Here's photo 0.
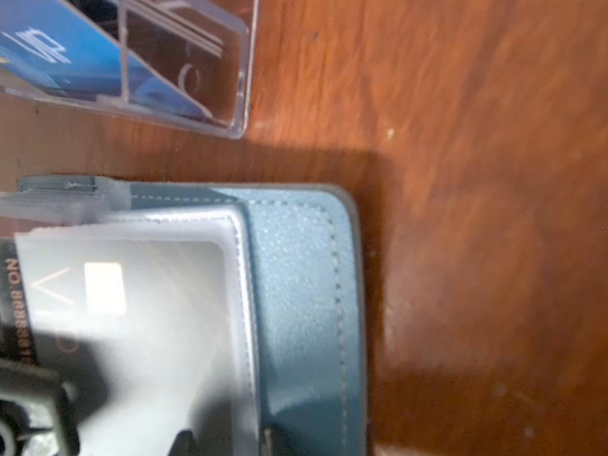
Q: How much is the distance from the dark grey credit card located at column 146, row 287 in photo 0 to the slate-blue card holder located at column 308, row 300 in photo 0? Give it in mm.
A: They're about 40 millimetres apart.
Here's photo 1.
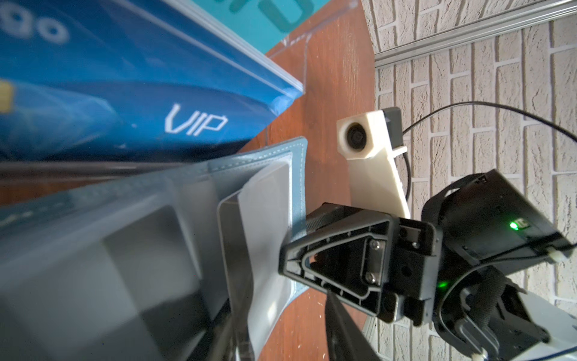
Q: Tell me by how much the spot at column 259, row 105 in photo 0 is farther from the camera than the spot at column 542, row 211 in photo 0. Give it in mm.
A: Looks like 26 millimetres.
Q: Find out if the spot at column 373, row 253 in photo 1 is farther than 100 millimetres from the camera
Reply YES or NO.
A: YES
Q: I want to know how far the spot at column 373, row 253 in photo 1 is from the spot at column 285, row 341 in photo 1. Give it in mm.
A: Somewhere around 109 millimetres.
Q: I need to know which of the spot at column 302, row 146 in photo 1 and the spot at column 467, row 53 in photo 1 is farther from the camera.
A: The more distant is the spot at column 467, row 53 in photo 1.
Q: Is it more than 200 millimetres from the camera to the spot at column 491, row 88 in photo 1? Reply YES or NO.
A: YES
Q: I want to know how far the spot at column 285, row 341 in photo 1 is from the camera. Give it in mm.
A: 176 millimetres, roughly.
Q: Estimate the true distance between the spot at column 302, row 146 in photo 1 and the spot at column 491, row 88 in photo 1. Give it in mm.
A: I get 710 millimetres.
